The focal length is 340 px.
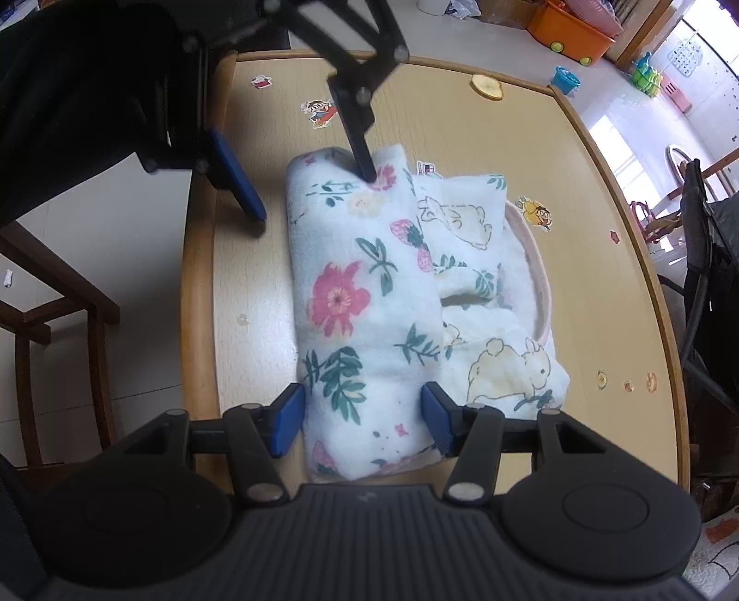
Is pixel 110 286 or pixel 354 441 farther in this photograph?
pixel 110 286

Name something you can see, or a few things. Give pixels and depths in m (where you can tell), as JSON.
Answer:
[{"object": "wooden table", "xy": [462, 124], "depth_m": 0.272}, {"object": "wooden chair", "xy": [59, 311]}, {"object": "white baby garment", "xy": [369, 296], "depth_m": 0.155}, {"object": "round wooden coaster", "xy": [487, 85], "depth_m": 0.294}, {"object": "orange bin", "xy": [573, 27]}]

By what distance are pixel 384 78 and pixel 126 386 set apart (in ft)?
2.521

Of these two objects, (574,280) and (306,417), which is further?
(574,280)

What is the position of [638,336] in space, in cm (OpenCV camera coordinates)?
(24.3, 2.2, 23.7)

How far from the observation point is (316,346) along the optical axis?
0.155 metres

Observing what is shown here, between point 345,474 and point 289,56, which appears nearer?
point 345,474

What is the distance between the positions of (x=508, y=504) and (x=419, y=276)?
12.3 cm

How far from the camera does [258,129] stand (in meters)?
0.232

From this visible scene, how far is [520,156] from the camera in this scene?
0.274 m

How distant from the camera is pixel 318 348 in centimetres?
15.3

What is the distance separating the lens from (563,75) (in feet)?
3.565

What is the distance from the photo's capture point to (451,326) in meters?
0.171

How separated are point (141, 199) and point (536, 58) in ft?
6.126

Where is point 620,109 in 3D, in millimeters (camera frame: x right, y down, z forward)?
(1468, -1166, 1318)

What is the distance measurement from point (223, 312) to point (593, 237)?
306 mm

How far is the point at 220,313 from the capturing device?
0.184 metres

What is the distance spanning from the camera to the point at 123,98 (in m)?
0.108
